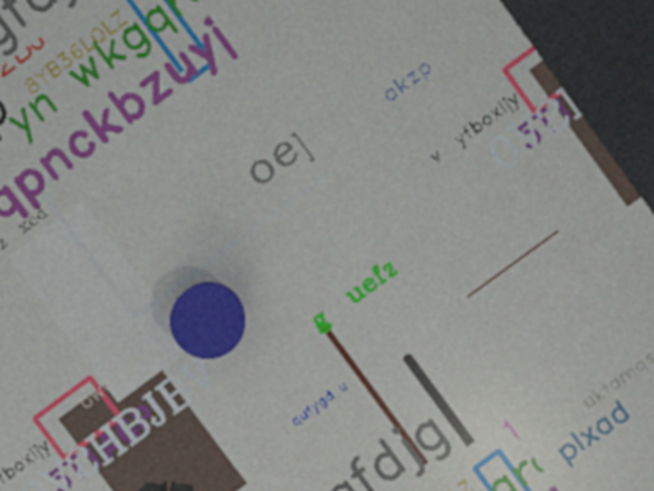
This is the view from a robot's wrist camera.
- What's the depth of the cylinder at (208,320) in this frame? I need it in centimetres. No need to be exact.
- It's roughly 36 centimetres from the lens.
- What's the distance from my viewpoint to pixel (242,325)? I need it in centimetres. No need to be exact.
- It's about 36 centimetres away.
- Is the separation between pixel (394,5) and the camera under 80 centimetres? Return a boolean.
- true
- Pixel (597,101) is it farther from camera than pixel (226,99)? Return a boolean.
- true
- What is the distance between the camera and pixel (414,386)? I need it in centimetres. No need to be exact.
- Depth: 40 centimetres.
- Please give distance of pixel (597,101) from the cylinder at (208,320). I need it in centimetres. No need to be exact.
- Straight line: 95 centimetres.
